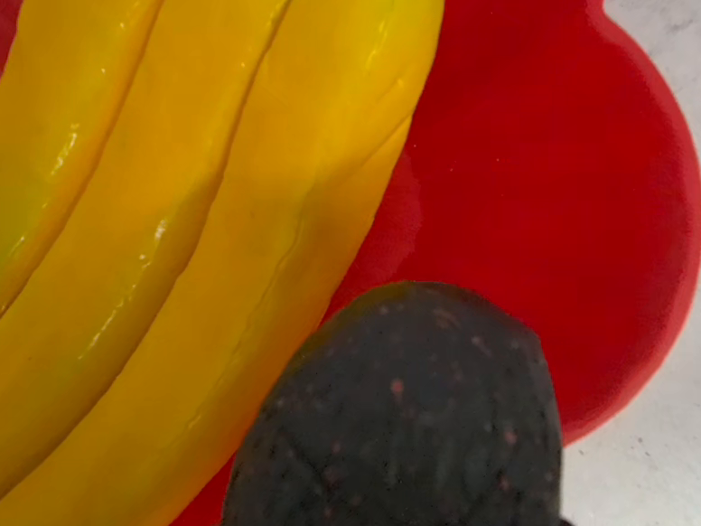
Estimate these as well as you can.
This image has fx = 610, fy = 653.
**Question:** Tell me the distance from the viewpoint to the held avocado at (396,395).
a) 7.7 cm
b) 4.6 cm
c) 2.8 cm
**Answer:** a

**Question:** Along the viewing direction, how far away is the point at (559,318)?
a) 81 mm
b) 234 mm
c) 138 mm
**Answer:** c

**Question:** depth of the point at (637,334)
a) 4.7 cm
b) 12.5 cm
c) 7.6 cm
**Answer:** b

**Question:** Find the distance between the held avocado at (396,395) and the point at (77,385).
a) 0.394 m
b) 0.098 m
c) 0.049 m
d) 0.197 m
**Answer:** b

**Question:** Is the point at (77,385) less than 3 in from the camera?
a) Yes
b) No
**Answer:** b

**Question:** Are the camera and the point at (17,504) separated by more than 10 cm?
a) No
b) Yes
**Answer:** b

